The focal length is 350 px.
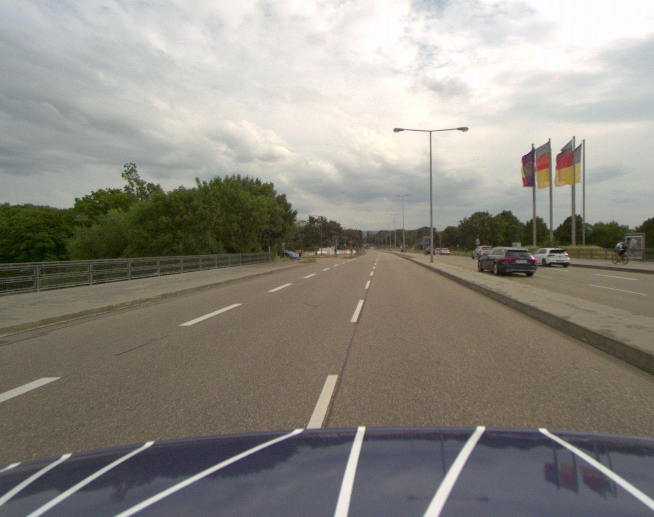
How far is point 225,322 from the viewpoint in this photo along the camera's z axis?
8.67 meters

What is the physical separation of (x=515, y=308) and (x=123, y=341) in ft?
26.9

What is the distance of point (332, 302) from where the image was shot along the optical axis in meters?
11.0

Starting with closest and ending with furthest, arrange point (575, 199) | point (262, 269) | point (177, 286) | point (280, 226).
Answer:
1. point (177, 286)
2. point (262, 269)
3. point (280, 226)
4. point (575, 199)

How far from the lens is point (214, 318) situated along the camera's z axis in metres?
9.23

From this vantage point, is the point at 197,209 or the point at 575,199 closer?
the point at 197,209

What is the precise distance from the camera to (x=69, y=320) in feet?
30.6

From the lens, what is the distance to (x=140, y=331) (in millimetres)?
8356

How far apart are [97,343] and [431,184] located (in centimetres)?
2353

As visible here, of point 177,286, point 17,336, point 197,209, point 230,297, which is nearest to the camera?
point 17,336

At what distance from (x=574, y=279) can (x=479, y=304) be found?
10.8m

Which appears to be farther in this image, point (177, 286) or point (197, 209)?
point (197, 209)

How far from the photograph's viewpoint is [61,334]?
27.8ft

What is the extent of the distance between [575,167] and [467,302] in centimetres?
6438

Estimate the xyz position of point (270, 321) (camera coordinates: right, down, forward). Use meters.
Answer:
(-1.28, 1.48, 8.54)

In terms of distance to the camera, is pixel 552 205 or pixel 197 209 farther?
pixel 552 205

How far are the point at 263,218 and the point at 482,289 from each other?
24.3 meters

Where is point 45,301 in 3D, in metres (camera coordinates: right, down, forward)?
(-8.78, 1.35, 12.16)

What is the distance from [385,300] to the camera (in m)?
10.9

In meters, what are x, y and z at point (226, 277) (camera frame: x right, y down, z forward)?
(-5.53, 1.04, 20.50)

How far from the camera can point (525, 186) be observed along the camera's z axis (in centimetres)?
6299

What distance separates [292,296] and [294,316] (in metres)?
3.95

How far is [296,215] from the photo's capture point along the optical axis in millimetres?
41929
